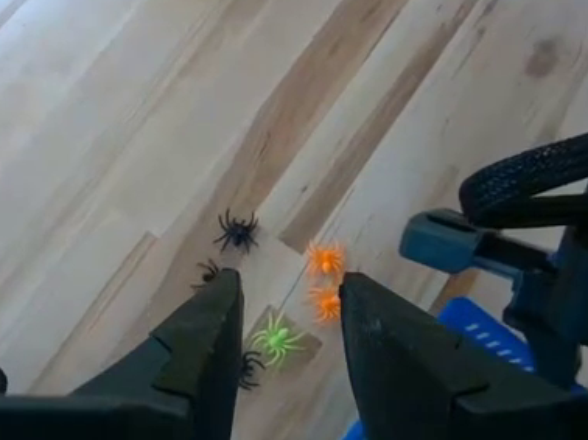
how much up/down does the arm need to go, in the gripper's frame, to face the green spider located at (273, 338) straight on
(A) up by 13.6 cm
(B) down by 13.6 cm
(B)

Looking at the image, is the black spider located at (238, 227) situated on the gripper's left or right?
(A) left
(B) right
(A)

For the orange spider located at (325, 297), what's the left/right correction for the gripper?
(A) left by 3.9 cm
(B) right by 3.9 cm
(B)

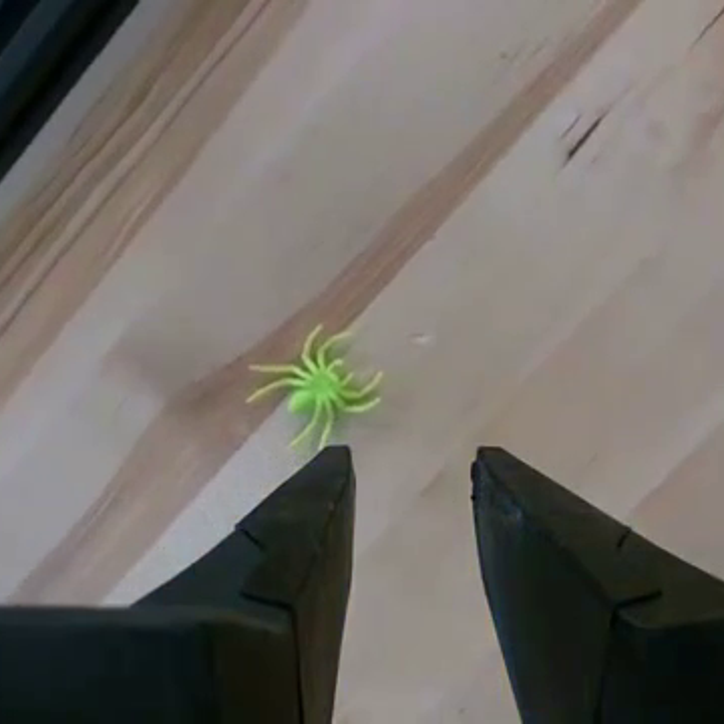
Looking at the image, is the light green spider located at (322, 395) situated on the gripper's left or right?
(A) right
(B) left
(B)

